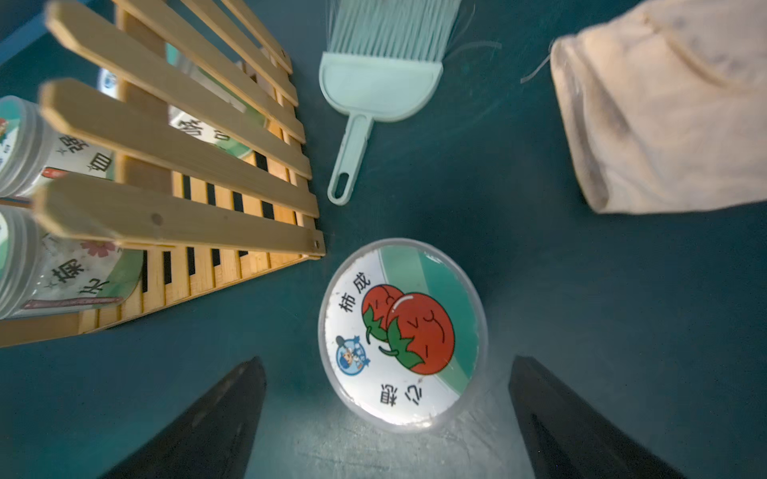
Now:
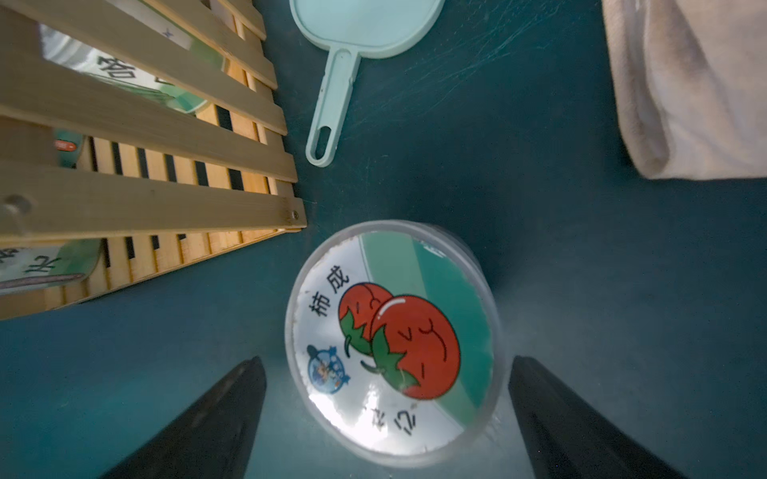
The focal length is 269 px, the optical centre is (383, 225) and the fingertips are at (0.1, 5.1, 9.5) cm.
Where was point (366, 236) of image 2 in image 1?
[383, 249]
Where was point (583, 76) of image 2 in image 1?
[545, 137]
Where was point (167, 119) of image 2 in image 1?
[231, 163]
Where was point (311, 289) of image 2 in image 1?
[341, 291]
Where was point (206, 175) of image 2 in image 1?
[242, 204]
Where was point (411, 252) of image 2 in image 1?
[417, 260]
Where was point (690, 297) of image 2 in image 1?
[643, 310]
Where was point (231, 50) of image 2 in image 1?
[273, 114]
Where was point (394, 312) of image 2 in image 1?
[404, 306]
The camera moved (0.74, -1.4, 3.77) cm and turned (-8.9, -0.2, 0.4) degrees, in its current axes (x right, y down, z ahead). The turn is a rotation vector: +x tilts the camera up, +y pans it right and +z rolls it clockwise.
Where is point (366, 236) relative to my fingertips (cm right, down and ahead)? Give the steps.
Match in image 1: (383, 249)
Lens distortion: small
With the camera's turn undone = (383, 249) rotated by (8.9, 0.2, -0.4) degrees = (384, 207)
Disparity in y = 207 - 236 = -29 px
Pixels from centre = 207 - 225 = -18 px
Depth = (focal length × move down - pixels from centre × move ahead) / disparity = (269 × (-1.4) - (-18) × 3.77) / (-29) = (-376.6 - (-67.86)) / (-29) = -308.74 / (-29) = 10.6 cm
Right of the camera = (x - centre x) × depth / focal length = (366 - 383) × 10.6 / 269 = -0.7 cm
Down from the camera = (y - centre y) × depth / focal length = (236 - 225) × 10.6 / 269 = 0.4 cm
Offset = (right, down, depth) - fingertips = (-0.7, 0.4, 10.6) - (0.1, 5.1, 9.5) = (-0.8, -4.7, 1.1) cm
Between the fingers? no
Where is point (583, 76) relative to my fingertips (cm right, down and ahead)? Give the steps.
Match in image 1: (545, 137)
Lens distortion: small
With the camera's turn undone = (545, 137) rotated by (8.9, 0.2, -0.4) degrees = (556, 86)
Disparity in x = 556 - 583 = -27 px
Pixels from centre = 556 - 383 = 173 px
Depth = (focal length × move right - pixels from centre × move ahead) / disparity = (269 × 0.74 - 173 × 3.77) / (-27) = (199.06 - 652.21) / (-27) = -453.15 / (-27) = 16.8 cm
Right of the camera ≈ 12.5 cm
Down from the camera ≈ -8.7 cm
Offset = (right, down, depth) - fingertips = (12.5, -8.7, 16.8) - (0.1, 5.1, 9.5) = (12.4, -13.8, 7.3) cm
Between the fingers? no
